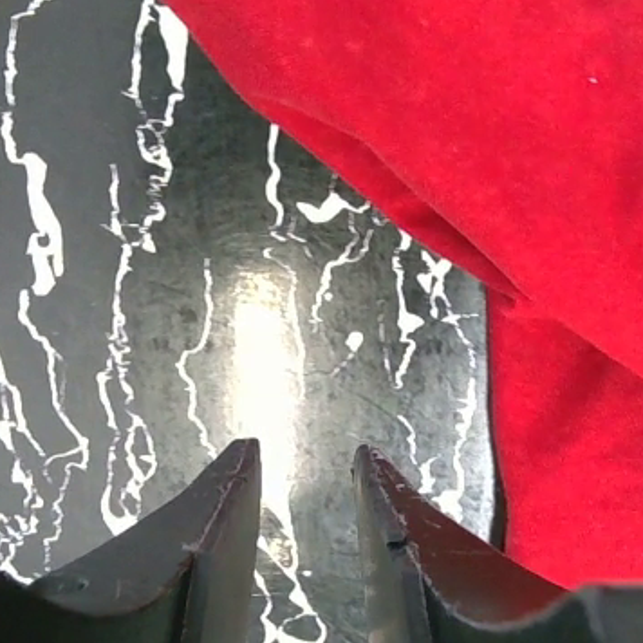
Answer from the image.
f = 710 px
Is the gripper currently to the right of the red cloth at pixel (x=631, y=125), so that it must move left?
No.

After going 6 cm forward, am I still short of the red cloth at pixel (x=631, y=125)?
Yes.

